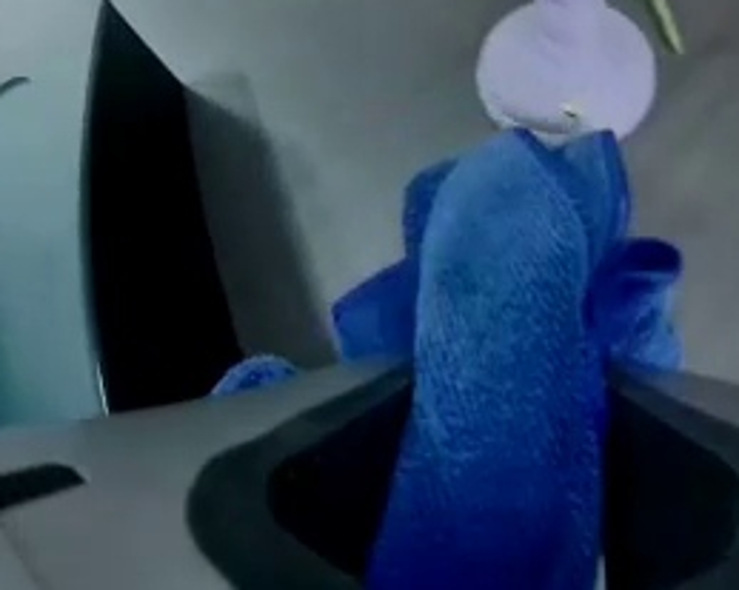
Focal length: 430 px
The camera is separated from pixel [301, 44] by 21 cm.
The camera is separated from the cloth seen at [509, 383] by 8 cm.
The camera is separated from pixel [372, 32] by 20 cm.
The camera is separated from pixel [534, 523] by 7 cm.
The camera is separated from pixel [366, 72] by 19 cm.
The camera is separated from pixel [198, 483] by 6 cm.
